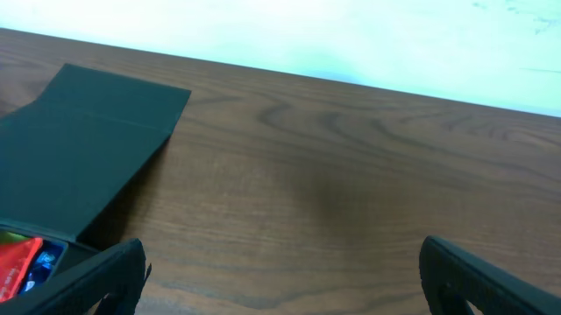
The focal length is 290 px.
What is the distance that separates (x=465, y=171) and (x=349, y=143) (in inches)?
6.63

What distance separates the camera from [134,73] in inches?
17.07

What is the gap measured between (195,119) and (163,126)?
0.045 meters

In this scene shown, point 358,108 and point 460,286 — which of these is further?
point 358,108

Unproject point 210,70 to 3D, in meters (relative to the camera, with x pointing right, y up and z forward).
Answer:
(-0.106, 0.136, 0.448)

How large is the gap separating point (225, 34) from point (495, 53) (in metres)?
0.405

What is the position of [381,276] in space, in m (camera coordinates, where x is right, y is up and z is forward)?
(0.119, -0.138, 0.324)

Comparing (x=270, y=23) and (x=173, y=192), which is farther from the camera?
(x=270, y=23)

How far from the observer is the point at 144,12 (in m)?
0.424

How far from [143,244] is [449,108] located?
479 mm

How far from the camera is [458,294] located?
0.074 meters

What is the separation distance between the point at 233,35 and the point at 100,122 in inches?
9.05

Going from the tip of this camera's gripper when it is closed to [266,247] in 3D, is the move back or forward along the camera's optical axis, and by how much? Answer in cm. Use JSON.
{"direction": "forward", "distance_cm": 23.5}

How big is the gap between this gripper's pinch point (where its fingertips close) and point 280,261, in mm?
244

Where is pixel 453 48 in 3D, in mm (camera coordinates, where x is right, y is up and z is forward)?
(260, 160, 417)

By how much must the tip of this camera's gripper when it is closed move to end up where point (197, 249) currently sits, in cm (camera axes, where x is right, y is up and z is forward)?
(-9.1, -7.2, 22.8)

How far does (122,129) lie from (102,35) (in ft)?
0.635

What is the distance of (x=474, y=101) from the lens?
0.489 metres

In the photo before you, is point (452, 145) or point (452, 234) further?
point (452, 145)

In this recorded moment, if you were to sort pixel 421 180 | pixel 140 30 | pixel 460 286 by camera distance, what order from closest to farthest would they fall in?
pixel 460 286 < pixel 421 180 < pixel 140 30

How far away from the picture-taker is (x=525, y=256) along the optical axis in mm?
348

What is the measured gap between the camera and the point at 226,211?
346 mm

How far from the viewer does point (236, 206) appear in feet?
1.148

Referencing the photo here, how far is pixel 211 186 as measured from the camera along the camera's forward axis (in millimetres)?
359

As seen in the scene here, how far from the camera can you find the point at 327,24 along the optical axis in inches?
16.14

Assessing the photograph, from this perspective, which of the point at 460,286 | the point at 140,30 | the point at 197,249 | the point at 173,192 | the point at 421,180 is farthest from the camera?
the point at 140,30

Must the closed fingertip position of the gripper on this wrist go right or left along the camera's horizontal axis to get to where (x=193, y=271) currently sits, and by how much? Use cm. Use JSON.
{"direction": "left", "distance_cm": 9.3}
